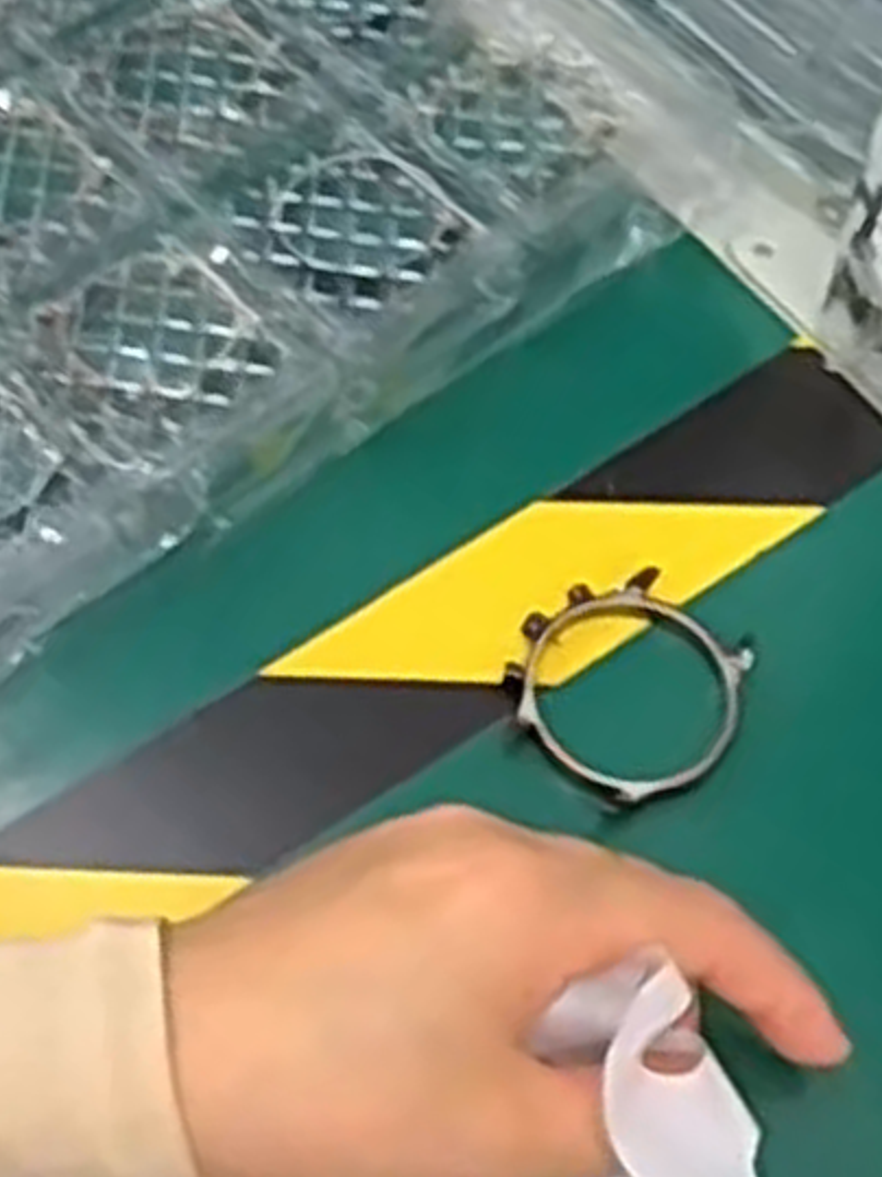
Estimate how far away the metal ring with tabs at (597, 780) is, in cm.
35.3
